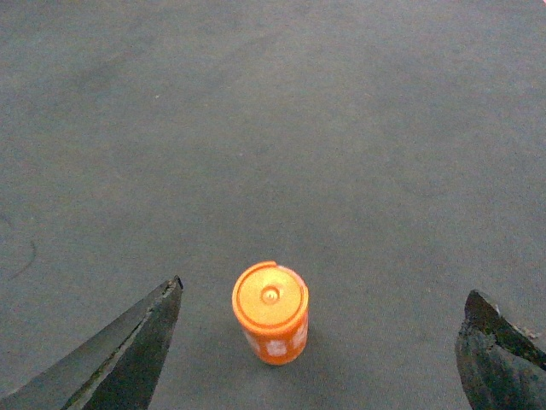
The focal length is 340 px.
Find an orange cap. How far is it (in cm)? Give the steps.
Location: (270, 298)
Edges: (242, 327), (308, 295)
Apparent span = √((308 - 242)² + (327 - 295)²) = 73 px
True span ≈ 4.3 cm
Depth = focal length × true span / apparent span = 340 × 4.3 / 73 = 20.0 cm
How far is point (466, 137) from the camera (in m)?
0.414
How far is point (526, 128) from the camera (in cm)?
42.1
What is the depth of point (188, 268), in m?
0.311
